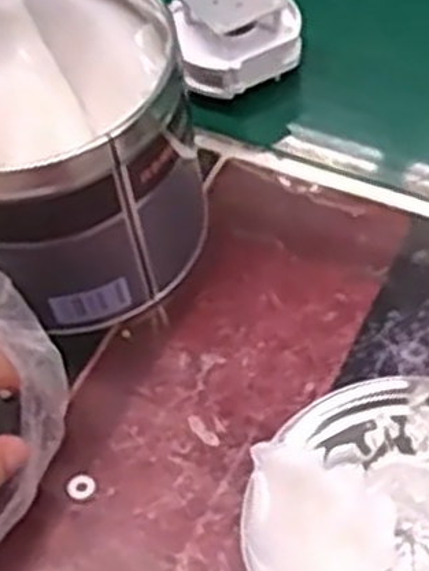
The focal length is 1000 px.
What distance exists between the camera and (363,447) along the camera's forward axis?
408mm

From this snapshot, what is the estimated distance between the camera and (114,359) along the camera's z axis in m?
0.45

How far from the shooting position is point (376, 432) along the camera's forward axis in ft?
1.34

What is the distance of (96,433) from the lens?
0.42 meters

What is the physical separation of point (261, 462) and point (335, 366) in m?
0.07

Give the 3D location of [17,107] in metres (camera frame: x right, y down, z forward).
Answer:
(-0.084, -0.075, 0.455)

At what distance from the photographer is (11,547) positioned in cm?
39.5

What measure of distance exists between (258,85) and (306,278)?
4.96 inches

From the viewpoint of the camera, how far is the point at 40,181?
15.26 inches

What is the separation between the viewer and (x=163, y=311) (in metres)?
0.47

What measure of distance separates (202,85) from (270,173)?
55 millimetres

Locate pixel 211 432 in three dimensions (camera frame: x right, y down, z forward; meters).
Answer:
(-0.001, 0.062, 0.419)

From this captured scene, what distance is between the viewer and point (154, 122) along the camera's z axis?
401 millimetres

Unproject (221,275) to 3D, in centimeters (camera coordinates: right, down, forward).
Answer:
(0.3, -0.4, 47.3)

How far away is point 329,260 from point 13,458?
0.17 m

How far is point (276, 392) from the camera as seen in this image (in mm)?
429

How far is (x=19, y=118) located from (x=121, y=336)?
0.10 meters
